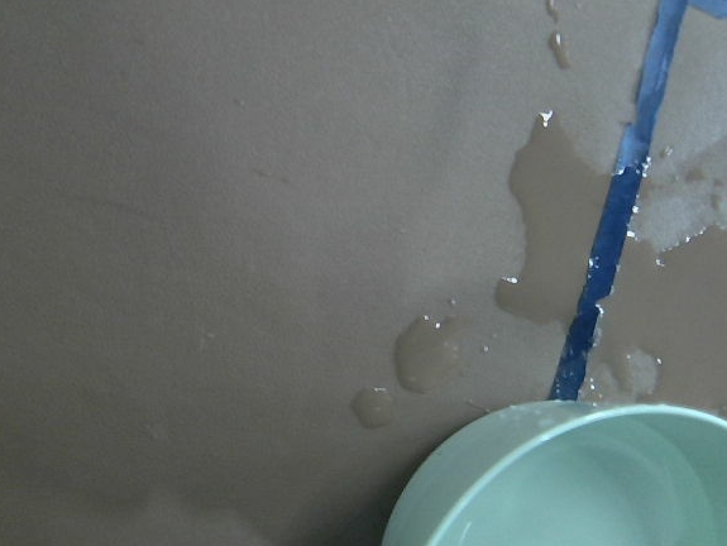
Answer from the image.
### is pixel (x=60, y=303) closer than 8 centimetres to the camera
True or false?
false

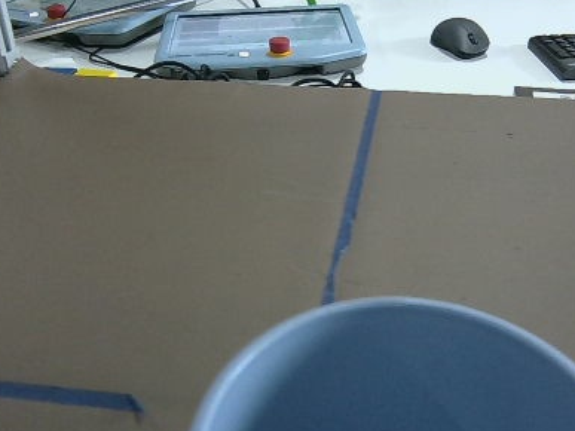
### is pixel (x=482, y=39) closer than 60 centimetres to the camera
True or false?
false

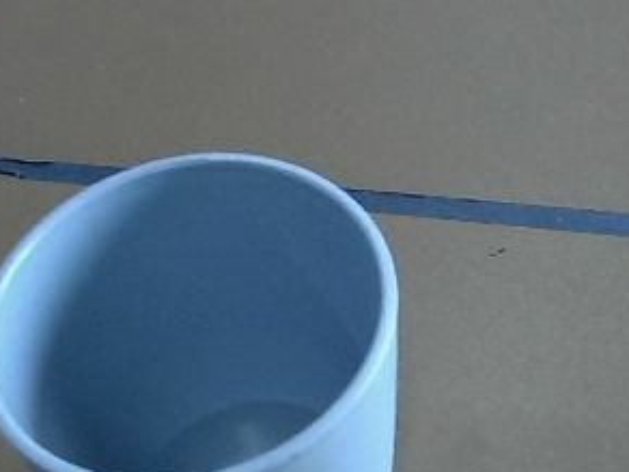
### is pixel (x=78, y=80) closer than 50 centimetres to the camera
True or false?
true

